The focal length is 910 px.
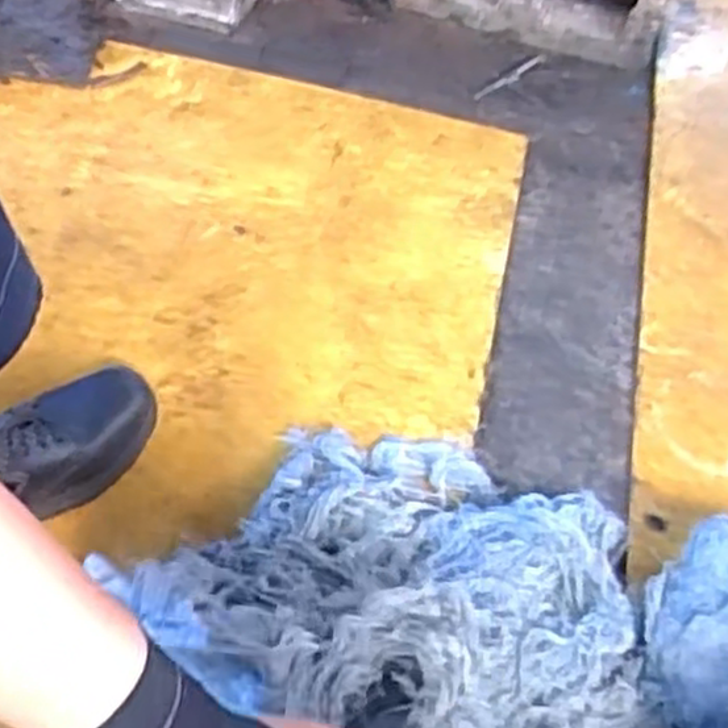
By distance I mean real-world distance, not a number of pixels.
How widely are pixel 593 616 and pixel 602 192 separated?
0.534 m

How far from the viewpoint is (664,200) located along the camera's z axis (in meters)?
1.084

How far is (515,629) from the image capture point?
73.9cm

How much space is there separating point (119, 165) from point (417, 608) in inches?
25.55

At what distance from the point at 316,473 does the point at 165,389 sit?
0.185m

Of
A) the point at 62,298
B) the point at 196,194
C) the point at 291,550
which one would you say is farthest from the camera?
the point at 196,194

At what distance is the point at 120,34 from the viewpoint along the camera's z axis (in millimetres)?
1200

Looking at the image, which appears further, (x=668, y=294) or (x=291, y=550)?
(x=668, y=294)

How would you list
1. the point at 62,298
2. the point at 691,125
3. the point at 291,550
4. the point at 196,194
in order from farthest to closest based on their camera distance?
the point at 691,125 > the point at 196,194 > the point at 62,298 > the point at 291,550

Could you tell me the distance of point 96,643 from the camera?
348mm

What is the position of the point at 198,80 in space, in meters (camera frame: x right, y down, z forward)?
(-0.217, -0.368, 1.140)

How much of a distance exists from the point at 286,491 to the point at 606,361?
37.1cm

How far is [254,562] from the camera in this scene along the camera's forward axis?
2.416ft

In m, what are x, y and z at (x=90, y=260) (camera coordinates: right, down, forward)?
(-0.299, -0.113, 0.973)

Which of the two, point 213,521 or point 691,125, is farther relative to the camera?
point 691,125

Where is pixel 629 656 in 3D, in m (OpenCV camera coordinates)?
(0.201, 0.218, 0.753)

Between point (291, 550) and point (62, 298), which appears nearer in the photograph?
point (291, 550)

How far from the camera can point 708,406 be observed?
3.097 feet

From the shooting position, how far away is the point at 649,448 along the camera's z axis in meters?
0.908

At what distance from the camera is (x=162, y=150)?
1074mm

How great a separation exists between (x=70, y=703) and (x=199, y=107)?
895 mm

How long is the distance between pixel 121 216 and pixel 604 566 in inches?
24.04

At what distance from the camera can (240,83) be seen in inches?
45.21
